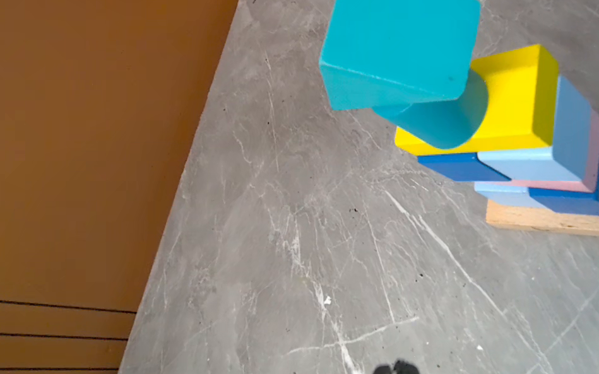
the teal prism seen at column 396, row 38 / the thin pink slab seen at column 569, row 186 distance (cm) ... 9.7
the spot at pixel column 123, row 279 camera depth (cm) ... 69.3
the yellow bar seen at column 517, row 98 depth value (cm) ... 12.5
est. distance the yellow bar seen at column 517, row 98 to the teal cylinder seen at column 437, row 121 (cm) ... 2.7
